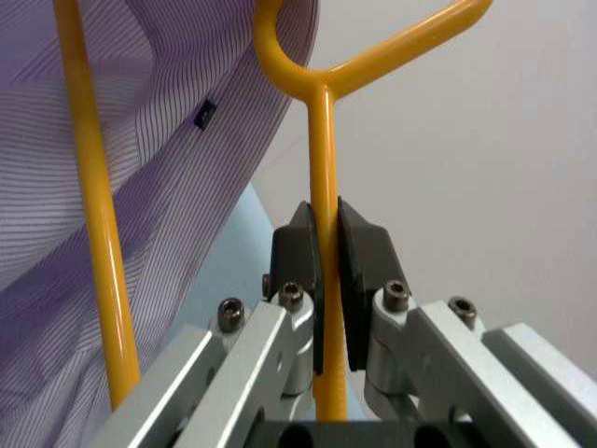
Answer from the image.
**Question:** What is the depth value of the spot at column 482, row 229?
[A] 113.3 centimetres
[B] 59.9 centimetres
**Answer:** B

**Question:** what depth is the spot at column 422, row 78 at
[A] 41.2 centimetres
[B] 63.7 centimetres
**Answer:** B

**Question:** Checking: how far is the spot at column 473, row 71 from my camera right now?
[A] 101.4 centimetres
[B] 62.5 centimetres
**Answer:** B

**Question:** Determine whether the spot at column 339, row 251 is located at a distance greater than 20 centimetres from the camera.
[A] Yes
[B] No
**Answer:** B

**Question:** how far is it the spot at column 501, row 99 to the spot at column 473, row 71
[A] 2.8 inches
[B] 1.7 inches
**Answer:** A

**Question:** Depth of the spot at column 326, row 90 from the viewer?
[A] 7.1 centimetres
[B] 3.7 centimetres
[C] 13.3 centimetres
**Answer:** C

